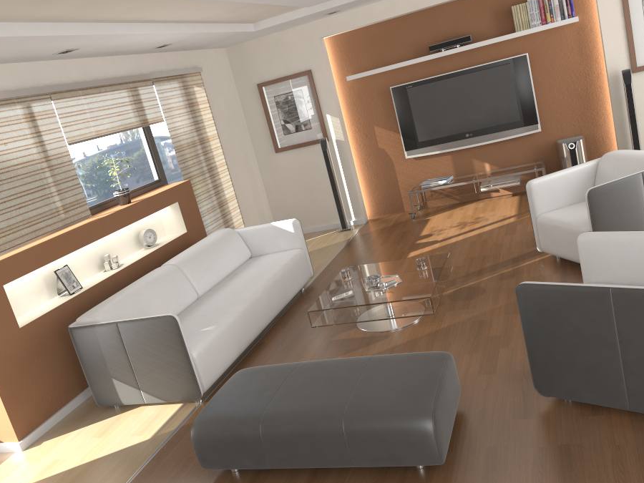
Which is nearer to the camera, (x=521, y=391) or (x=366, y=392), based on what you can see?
(x=366, y=392)

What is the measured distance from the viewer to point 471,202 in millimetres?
7629

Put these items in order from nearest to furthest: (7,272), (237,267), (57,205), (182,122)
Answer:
1. (7,272)
2. (57,205)
3. (237,267)
4. (182,122)

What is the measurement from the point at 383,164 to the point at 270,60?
1.89 m

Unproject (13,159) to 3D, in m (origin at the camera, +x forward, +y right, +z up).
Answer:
(4.61, -2.24, 0.60)

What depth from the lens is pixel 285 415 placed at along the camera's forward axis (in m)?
3.07

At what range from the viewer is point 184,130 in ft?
22.1

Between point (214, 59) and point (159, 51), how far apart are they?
1242 millimetres

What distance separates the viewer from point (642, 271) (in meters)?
3.33

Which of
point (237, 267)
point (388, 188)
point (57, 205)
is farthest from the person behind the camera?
point (388, 188)

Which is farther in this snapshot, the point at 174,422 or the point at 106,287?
the point at 106,287

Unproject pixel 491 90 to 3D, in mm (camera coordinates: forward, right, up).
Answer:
(7194, 1934, 1719)

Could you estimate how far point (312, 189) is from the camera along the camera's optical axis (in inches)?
319

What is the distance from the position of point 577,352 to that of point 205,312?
2805 mm

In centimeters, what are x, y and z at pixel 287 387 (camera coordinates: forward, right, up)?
(331, -18, -76)

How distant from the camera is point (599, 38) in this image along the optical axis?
6770 millimetres

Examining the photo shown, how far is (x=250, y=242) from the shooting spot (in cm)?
618

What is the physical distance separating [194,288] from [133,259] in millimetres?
790

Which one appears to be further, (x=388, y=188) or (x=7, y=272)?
(x=388, y=188)

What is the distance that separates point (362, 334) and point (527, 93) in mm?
3935

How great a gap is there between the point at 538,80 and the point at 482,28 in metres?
0.85

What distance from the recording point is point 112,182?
5.97m

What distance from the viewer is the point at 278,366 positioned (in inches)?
142
